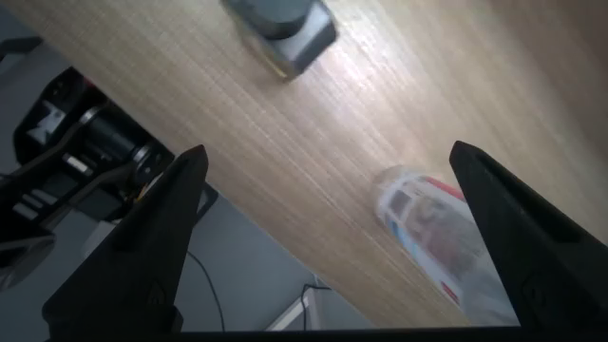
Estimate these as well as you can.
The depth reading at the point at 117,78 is 10 inches.
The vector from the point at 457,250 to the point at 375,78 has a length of 6 inches.
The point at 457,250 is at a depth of 6 inches.
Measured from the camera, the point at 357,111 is 11 inches away.
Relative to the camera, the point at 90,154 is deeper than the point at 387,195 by 18 inches.
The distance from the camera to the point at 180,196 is 4 inches.
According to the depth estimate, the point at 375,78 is 11 inches from the camera.
